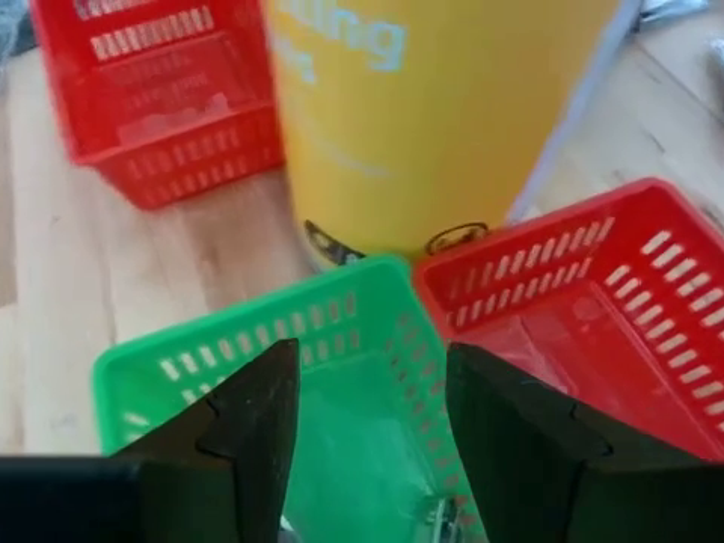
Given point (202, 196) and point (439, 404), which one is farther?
point (202, 196)

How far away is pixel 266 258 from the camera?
0.792ft

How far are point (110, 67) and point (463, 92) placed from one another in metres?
0.27

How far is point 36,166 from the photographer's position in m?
0.26

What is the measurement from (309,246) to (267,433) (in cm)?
15.2

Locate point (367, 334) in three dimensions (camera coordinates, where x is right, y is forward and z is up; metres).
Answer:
(0.002, 0.209, -0.027)

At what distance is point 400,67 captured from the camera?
11.6 cm

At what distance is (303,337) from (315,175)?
65 millimetres

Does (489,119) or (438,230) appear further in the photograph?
(438,230)

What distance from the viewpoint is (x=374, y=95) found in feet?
0.41

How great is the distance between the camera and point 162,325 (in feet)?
0.72

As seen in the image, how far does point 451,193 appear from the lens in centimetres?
15.8

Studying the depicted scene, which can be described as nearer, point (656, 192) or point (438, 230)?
point (438, 230)

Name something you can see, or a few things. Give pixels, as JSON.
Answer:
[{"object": "green mesh basket", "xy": [217, 374]}]

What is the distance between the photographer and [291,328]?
0.617 ft

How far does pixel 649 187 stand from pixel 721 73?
0.18 meters

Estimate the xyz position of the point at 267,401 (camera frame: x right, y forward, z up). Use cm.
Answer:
(-1.5, 7.4, -2.0)

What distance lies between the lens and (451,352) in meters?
0.10
